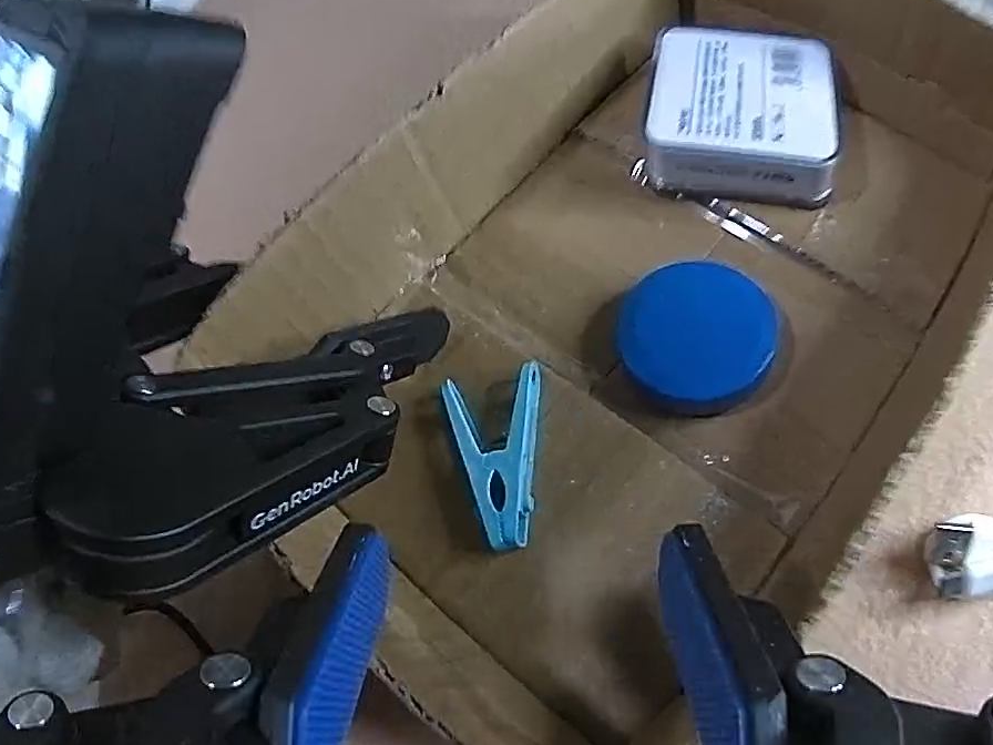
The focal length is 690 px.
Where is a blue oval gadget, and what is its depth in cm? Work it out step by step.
Position in the image: (693, 328)
Opposite edges: (616, 338), (778, 338)
Apparent size = 778 − 616 = 162 px
Actual size ≈ 4.9 cm
Distance from the camera = focal length × actual size / apparent size = 690 × 4.9 / 162 = 20.9 cm
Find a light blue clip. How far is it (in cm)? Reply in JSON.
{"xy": [502, 478], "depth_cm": 19.4}
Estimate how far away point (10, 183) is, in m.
0.078
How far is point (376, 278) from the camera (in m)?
0.231
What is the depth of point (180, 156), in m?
0.088
